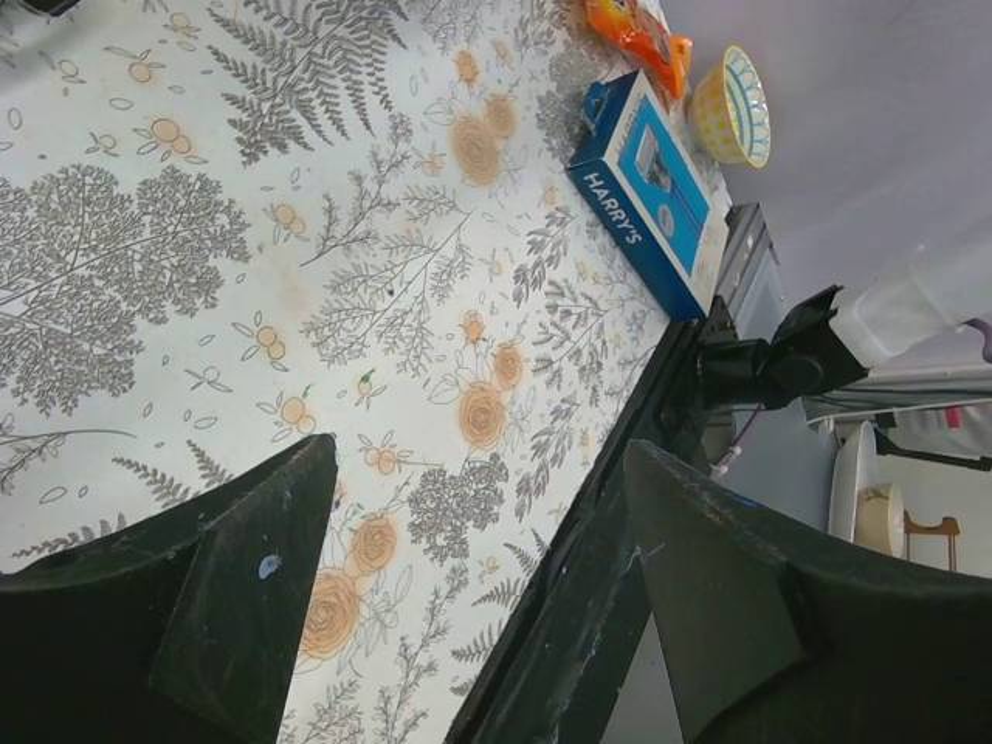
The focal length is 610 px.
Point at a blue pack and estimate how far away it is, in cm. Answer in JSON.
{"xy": [631, 169], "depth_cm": 47.2}
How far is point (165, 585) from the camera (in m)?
0.07
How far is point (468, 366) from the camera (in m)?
0.38
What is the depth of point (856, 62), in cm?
61.4
